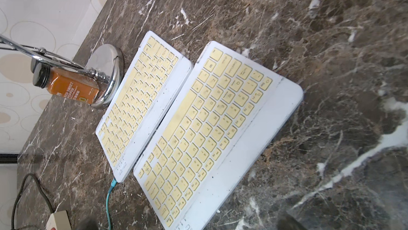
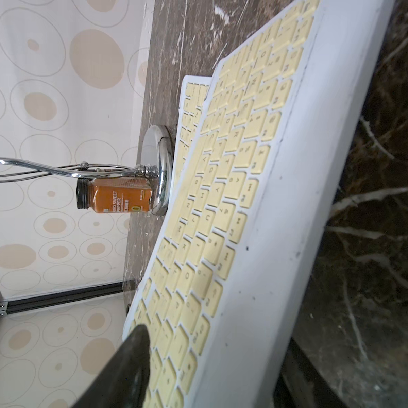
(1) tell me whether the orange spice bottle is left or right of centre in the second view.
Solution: left
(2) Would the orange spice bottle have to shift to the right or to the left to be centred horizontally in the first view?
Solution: right
